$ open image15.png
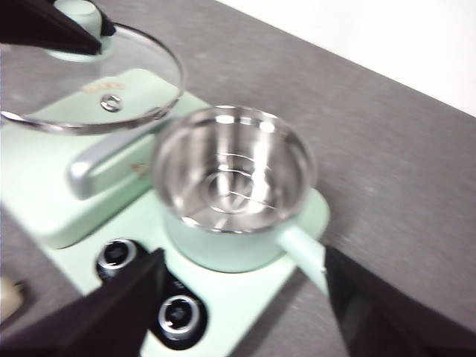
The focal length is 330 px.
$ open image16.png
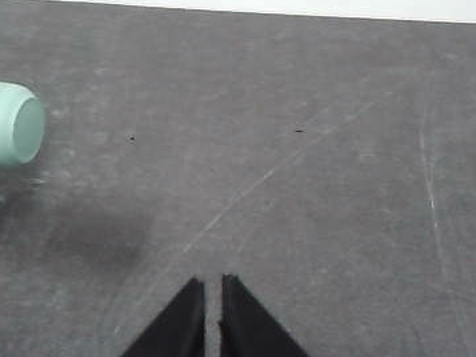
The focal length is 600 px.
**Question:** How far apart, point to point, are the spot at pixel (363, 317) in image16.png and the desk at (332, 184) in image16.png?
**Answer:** about 0.120 m

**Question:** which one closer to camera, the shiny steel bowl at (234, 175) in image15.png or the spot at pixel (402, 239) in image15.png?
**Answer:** the shiny steel bowl at (234, 175) in image15.png

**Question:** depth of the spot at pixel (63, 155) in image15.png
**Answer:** about 0.374 m

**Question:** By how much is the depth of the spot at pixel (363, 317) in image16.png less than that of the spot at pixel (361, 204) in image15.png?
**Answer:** 0.170 m

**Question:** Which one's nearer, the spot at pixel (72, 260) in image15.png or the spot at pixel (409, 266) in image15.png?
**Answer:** the spot at pixel (72, 260) in image15.png

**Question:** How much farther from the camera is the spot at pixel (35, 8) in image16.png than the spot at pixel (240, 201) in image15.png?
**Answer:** 0.297 m

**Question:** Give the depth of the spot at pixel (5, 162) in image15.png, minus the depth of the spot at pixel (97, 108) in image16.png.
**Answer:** -0.107 m

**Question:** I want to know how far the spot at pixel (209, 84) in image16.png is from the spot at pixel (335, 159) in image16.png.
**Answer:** about 0.149 m

